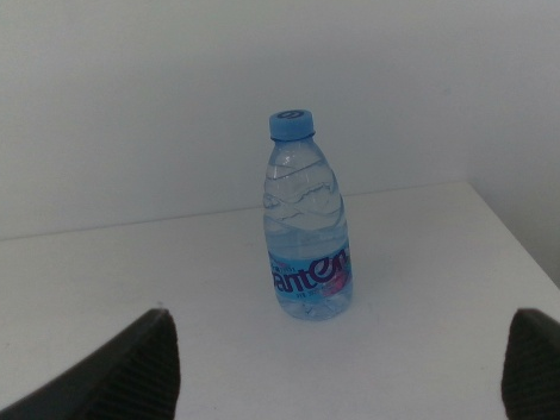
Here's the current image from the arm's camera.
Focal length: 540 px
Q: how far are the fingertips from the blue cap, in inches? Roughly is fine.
11
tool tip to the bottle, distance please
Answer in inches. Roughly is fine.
11
